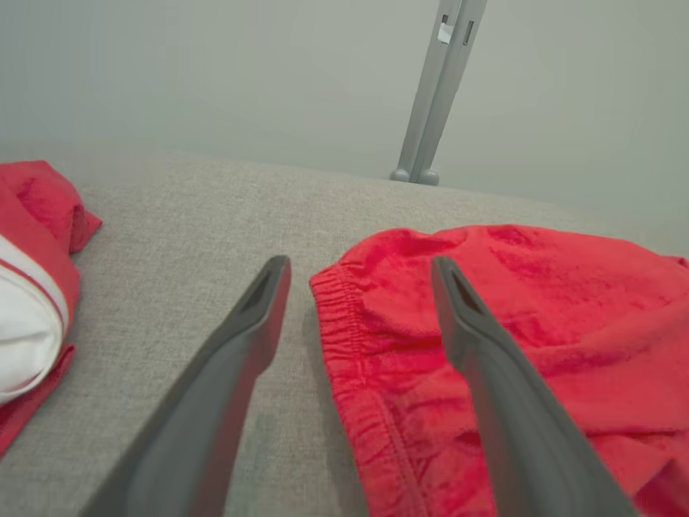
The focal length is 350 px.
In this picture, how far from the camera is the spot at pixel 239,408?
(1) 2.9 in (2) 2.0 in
(1) 2.9 in
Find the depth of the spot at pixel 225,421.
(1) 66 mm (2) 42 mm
(1) 66 mm
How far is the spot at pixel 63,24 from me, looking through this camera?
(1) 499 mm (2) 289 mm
(1) 499 mm
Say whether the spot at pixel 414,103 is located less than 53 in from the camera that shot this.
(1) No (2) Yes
(2) Yes
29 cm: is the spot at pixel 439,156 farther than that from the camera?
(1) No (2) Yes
(2) Yes
